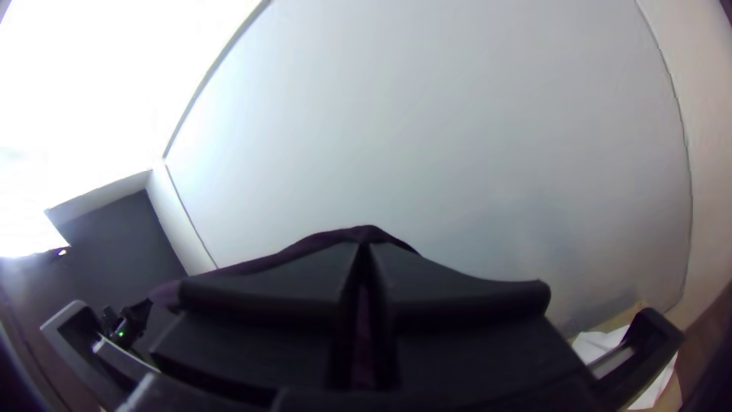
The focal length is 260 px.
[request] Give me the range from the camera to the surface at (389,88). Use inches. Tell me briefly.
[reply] The range from the camera to the surface at (389,88) is 22 in.
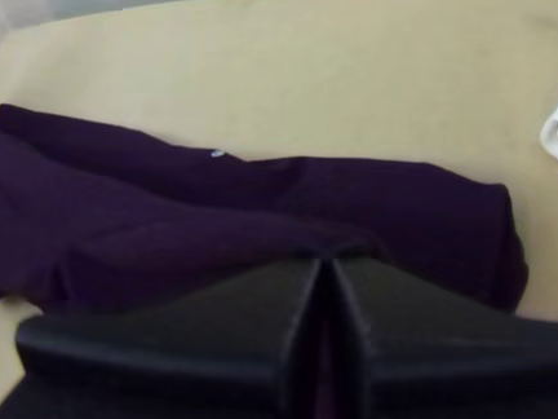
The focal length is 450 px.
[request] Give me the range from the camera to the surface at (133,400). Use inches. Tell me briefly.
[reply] The range from the camera to the surface at (133,400) is 2 in.
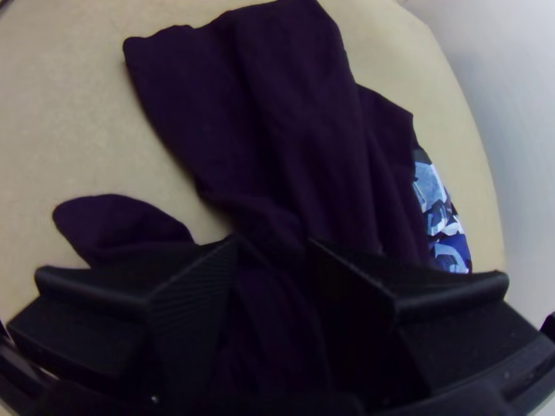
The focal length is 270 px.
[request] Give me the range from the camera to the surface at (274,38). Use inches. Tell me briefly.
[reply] The range from the camera to the surface at (274,38) is 6 in.
